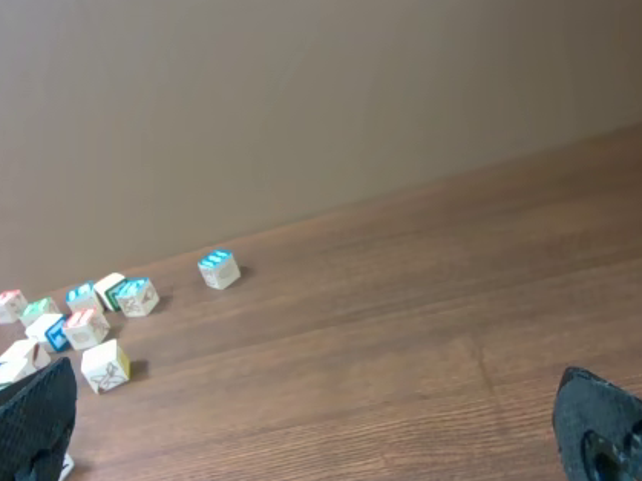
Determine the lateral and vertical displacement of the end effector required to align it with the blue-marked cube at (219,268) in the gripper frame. Move 105 millimeters left and 207 millimeters down.
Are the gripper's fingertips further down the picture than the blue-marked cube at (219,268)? Yes.
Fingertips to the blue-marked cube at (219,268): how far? About 447 millimeters from the blue-marked cube at (219,268).
